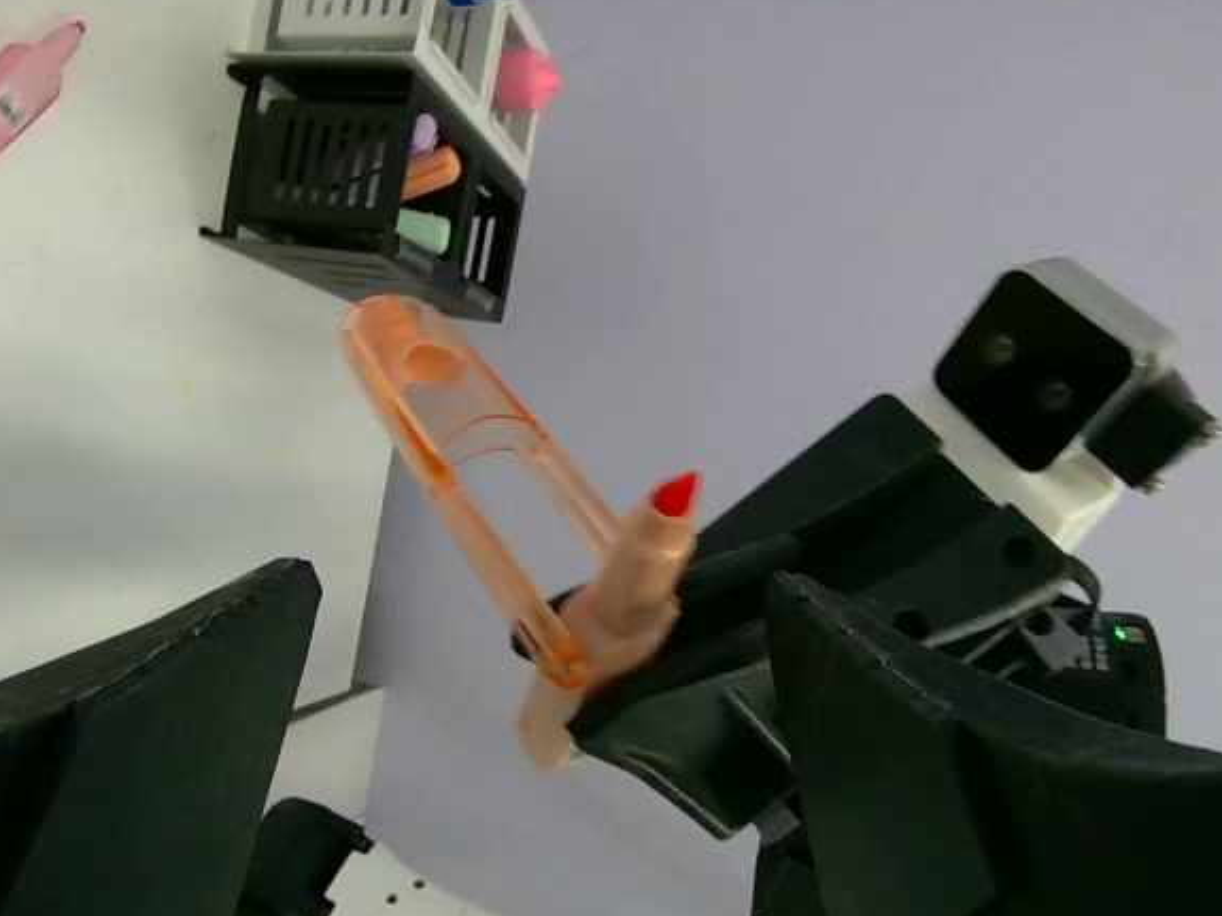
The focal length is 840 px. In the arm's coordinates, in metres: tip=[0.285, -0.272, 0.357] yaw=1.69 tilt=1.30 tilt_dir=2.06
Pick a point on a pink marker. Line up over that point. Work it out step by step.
Pink marker: pixel (20, 83)
Spot straight below the gripper: (535, 583)
Offset right in the image ≈ 0.212 m (as if seen from straight overhead; perspective puts the point's pixel left of the landing spot)
Offset up in the image ≈ 0.061 m
Image right, in the arm's axes = (cos(yaw), sin(yaw)) = (cos(1.69), sin(1.69)) = (-0.119, 0.993)
Image up, in the arm's axes = (-sin(yaw), cos(yaw)) = (-0.993, -0.119)
Move = offset right · image right + offset up · image up = 0.212 · (-0.119, 0.993) + 0.061 · (-0.993, -0.119) = (-0.086, 0.203) m
Goal = tip + move = (0.285, -0.272) + (-0.086, 0.203) = (0.199, -0.069) m
Length of the move = √((-0.086)² + 0.203²) = 0.220 m
Already lined up (within 0.02 m)? 0.220 ≥ 0.02, so no
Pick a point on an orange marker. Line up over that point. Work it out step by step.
Orange marker: pixel (430, 173)
Spot straight below the gripper: (535, 583)
Offset right in the image ≈ 0.397 m (as if seen from straight overhead; perspective puts the point's pixel left of the landing spot)
Offset up in the image ≈ -0.001 m
Image right, in the arm's axes = (cos(yaw), sin(yaw)) = (cos(1.69), sin(1.69)) = (-0.119, 0.993)
Image up, in the arm's axes = (-sin(yaw), cos(yaw)) = (-0.993, -0.119)
Move = offset right · image right + offset up · image up = 0.397 · (-0.119, 0.993) + (-0.001) · (-0.993, -0.119) = (-0.046, 0.394) m
Goal = tip + move = (0.285, -0.272) + (-0.046, 0.394) = (0.239, 0.122) m
Length of the move = √((-0.046)² + 0.394²) = 0.397 m
Already lined up (within 0.02 m)? 0.397 ≥ 0.02, so no
